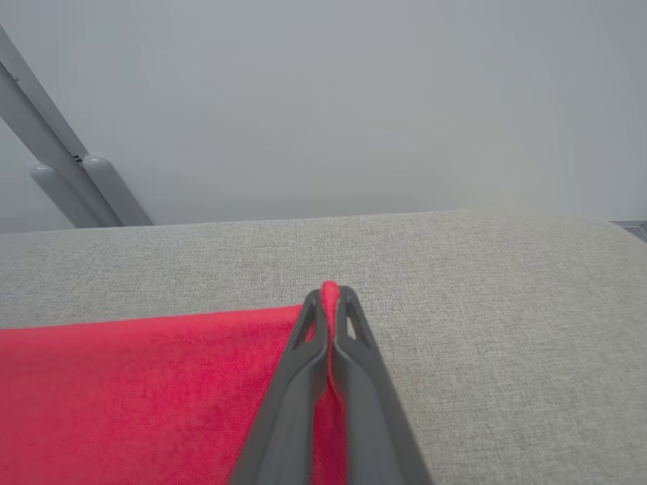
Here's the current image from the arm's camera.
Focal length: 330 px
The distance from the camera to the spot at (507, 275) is 7.8 inches.
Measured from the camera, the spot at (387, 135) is 17.9 inches away.
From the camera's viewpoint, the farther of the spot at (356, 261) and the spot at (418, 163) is the spot at (418, 163).
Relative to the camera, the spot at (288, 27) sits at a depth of 14.3 inches.
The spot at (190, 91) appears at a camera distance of 16.2 inches.
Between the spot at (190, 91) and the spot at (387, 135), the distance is 9.9 inches.
